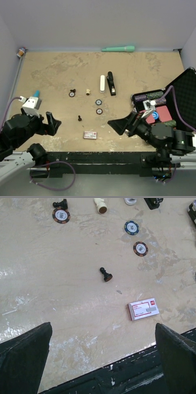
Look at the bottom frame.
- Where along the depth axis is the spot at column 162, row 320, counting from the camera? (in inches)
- Somewhere near 16.2 in.
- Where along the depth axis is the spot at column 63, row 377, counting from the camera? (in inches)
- Somewhere near 13.5 in.
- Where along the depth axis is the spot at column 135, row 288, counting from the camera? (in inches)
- Somewhere near 16.2 in.
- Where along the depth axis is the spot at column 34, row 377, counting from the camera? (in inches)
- Somewhere near 4.6 in.
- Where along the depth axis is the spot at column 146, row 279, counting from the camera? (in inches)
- Somewhere near 16.6 in.
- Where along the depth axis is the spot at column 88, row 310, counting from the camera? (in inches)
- Somewhere near 14.9 in.
